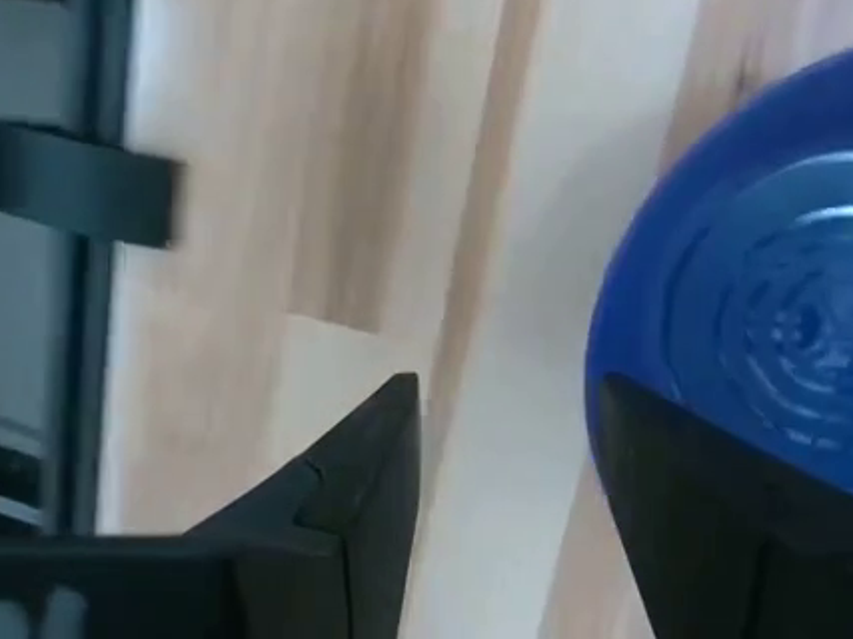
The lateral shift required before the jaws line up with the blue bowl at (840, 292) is 74 mm right.
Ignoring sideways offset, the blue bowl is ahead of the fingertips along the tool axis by 34 mm.
